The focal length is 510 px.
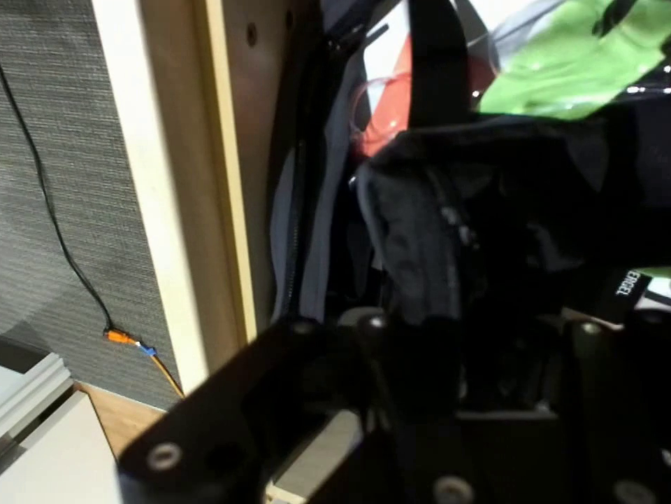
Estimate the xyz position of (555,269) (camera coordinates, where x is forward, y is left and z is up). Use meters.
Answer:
(0.241, -0.103, -0.008)

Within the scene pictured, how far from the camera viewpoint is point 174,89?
191mm

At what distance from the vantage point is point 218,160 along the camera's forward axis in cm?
22.0

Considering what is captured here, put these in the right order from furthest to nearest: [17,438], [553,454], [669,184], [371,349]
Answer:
[17,438] → [669,184] → [371,349] → [553,454]

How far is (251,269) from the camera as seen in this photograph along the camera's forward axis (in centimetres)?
24.6

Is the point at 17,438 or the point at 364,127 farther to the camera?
the point at 17,438

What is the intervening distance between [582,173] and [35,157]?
133.7 cm

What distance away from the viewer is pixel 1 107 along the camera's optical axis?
1.199 m

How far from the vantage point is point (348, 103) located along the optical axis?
0.829 ft

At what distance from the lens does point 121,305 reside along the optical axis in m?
1.418

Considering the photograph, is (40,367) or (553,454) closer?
(553,454)

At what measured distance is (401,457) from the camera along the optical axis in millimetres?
75

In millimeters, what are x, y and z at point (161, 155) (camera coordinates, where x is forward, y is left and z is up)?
(195, 66, 37)

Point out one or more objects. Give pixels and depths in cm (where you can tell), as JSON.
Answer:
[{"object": "black purse", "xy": [418, 223]}, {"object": "black cord", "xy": [39, 167]}, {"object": "gray carpet", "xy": [53, 57], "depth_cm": 107.1}]

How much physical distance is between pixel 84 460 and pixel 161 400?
18.43 inches

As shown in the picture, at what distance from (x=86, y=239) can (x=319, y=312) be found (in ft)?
4.125

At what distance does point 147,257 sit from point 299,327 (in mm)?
1244

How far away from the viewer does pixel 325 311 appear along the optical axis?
0.831 ft
